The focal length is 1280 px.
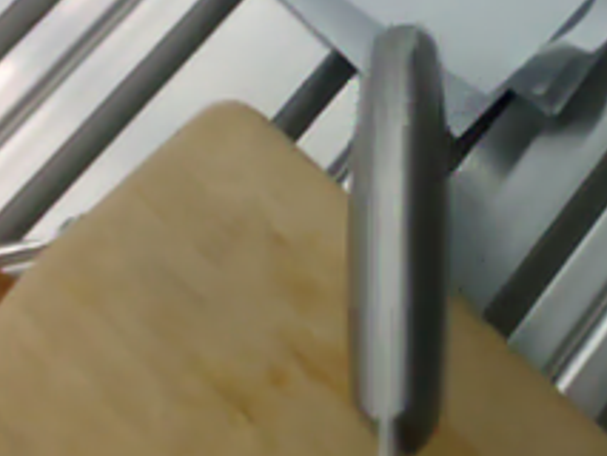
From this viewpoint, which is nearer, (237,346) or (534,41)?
(237,346)

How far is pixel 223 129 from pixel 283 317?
53 millimetres

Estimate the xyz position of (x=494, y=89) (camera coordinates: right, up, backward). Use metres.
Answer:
(0.051, 0.037, -0.344)

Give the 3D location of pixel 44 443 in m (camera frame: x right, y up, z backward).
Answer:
(-0.061, -0.051, -0.320)

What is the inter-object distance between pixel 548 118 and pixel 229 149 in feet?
0.292

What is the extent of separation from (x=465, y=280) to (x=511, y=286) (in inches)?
0.48

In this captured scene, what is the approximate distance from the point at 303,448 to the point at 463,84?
0.350 ft

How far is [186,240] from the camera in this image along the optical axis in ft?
1.089

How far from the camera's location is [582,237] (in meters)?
0.343

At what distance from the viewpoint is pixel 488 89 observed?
34.4cm

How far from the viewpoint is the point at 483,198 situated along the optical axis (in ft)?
1.141

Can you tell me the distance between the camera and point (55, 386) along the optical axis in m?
0.324

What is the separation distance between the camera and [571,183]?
34.7 cm

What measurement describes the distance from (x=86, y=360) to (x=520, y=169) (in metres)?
0.124

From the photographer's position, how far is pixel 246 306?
326mm

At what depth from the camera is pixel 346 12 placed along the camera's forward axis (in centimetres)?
36.0

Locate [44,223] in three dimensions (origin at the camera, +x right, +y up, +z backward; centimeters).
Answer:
(-6.9, 0.1, -35.5)

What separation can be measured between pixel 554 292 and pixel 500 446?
0.049 meters

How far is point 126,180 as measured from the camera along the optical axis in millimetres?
337
